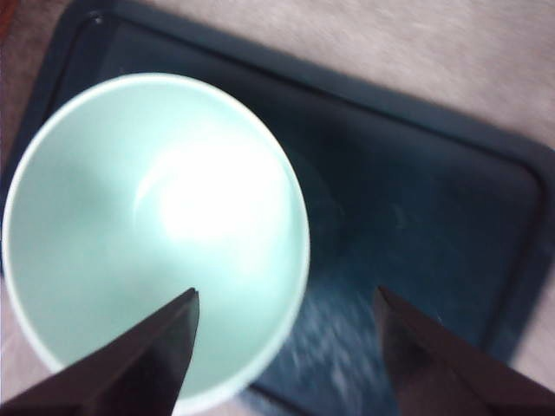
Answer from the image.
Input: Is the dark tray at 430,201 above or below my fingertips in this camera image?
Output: Above.
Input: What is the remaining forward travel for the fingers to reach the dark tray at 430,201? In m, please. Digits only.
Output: 0.061
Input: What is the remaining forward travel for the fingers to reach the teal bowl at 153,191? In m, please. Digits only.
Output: 0.082
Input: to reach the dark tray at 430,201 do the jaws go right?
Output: Yes.
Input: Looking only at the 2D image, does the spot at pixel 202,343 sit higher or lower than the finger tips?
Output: Lower.
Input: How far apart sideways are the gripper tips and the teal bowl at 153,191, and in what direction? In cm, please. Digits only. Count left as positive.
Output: 6.7
